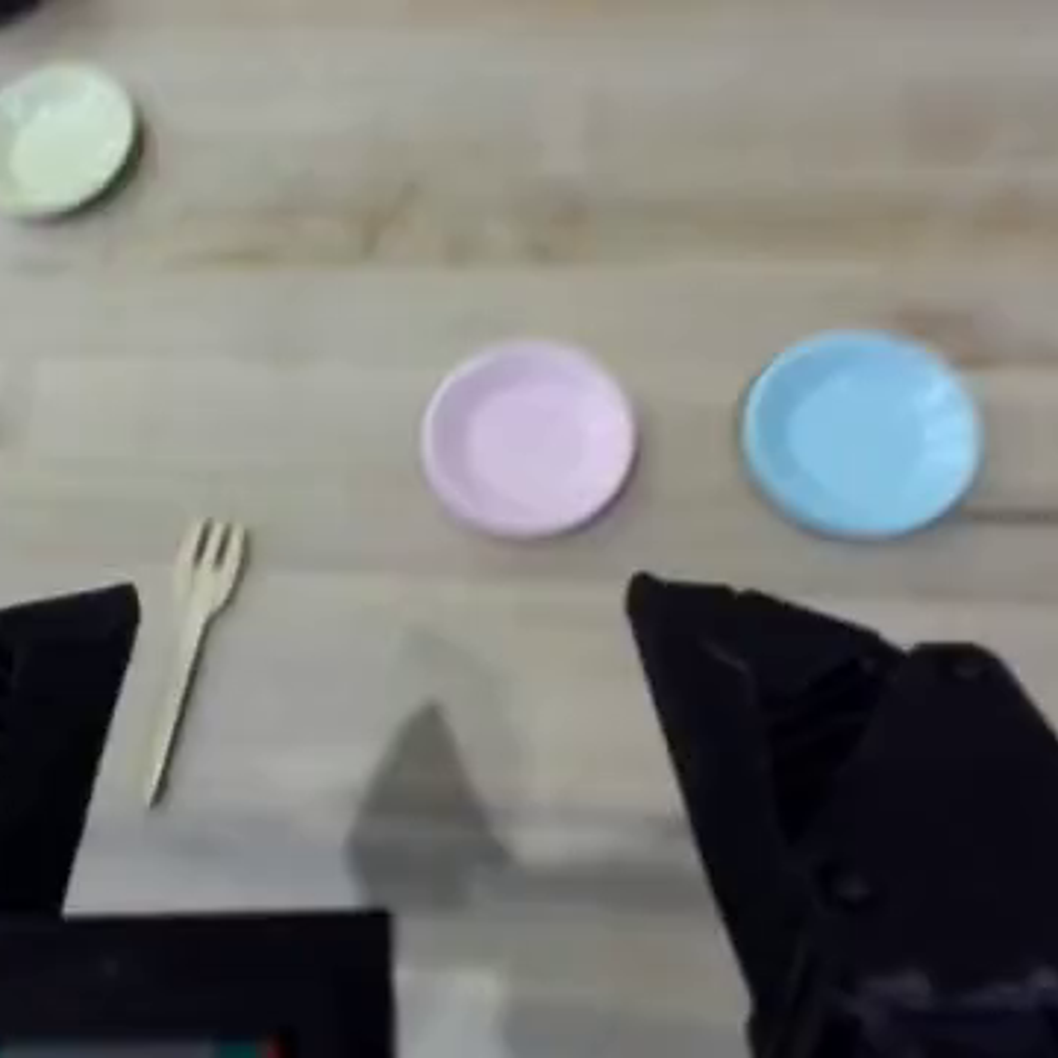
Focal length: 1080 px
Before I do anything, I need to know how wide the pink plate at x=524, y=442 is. I'd say 0.080 m.
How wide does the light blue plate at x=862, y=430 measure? Looks like 0.082 m.
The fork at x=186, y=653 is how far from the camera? Looks like 0.413 m.
